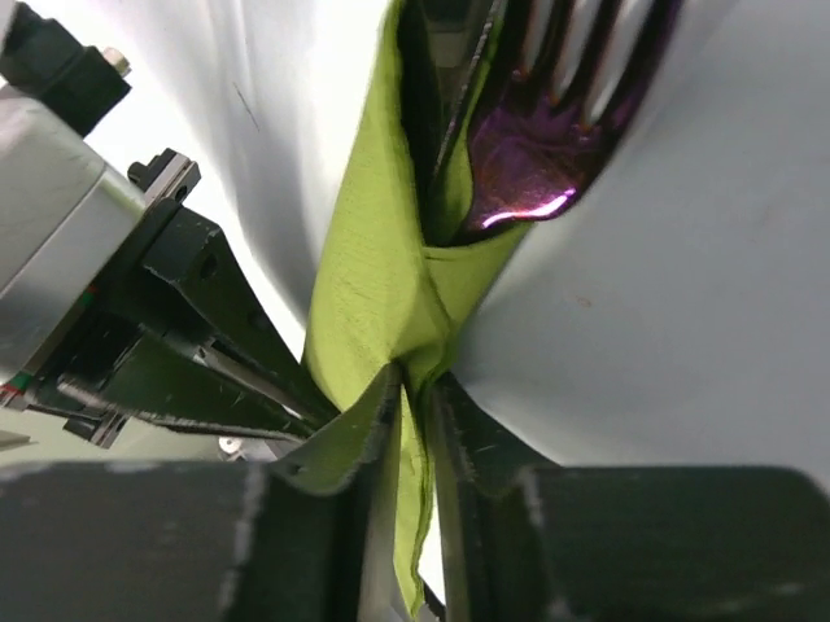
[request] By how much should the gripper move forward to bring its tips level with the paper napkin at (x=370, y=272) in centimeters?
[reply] 0.8
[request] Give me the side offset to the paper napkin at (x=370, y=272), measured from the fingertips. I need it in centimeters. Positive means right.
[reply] -1.2
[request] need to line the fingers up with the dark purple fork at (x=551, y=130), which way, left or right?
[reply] right
